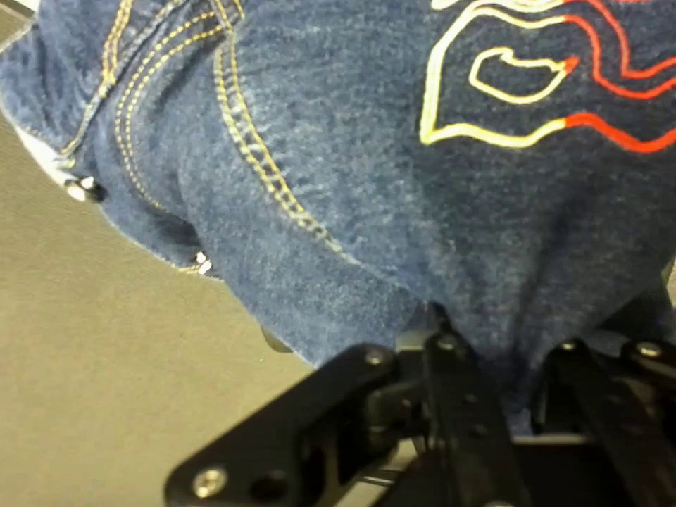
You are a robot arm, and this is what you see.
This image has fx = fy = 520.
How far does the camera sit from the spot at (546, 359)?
0.117 m.
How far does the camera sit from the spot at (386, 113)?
0.127 m.
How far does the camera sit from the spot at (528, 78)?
0.118 m.
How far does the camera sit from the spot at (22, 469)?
2.176 m.
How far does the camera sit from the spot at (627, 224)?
0.113 m.
